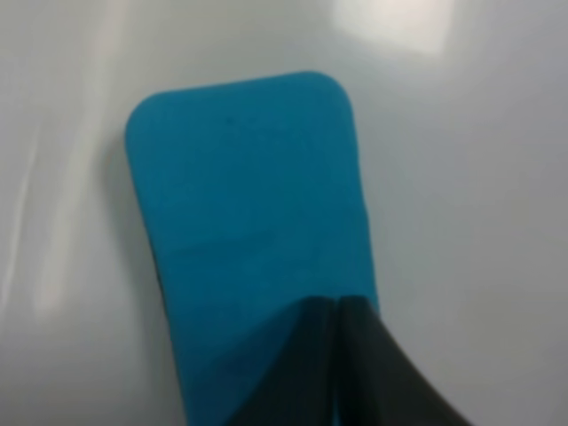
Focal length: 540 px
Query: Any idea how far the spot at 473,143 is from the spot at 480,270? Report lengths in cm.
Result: 3.1 centimeters
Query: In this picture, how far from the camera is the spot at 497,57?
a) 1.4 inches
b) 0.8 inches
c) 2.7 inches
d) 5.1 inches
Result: d) 5.1 inches
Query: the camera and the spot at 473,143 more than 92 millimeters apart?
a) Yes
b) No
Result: a) Yes
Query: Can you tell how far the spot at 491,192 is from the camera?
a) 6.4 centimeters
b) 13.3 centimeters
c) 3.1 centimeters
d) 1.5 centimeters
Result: b) 13.3 centimeters
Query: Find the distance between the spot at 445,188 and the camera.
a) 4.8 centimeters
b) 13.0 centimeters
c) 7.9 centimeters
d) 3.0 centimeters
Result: b) 13.0 centimeters
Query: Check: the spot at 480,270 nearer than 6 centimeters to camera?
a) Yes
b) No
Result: b) No
